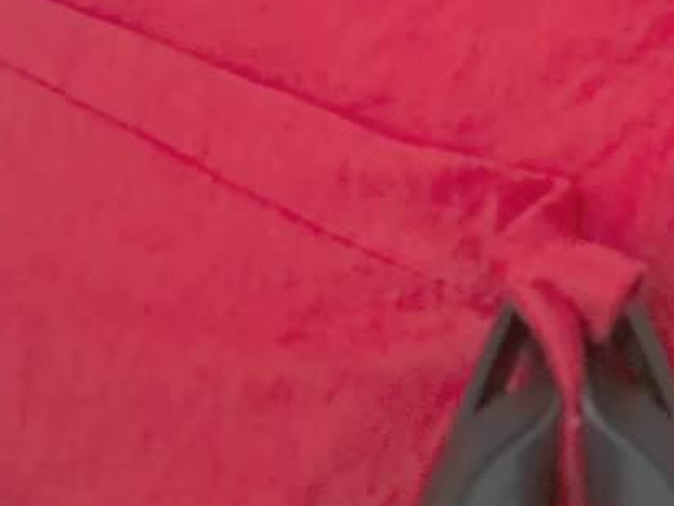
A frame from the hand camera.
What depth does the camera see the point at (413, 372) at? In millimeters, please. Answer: 104 millimeters
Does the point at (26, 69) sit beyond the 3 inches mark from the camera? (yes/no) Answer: yes
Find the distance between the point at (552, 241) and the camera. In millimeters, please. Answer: 98 millimeters
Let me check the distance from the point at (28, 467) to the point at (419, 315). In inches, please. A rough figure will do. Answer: 2 inches
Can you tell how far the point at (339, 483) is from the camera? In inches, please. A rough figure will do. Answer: 4 inches
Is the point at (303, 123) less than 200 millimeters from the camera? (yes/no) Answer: yes
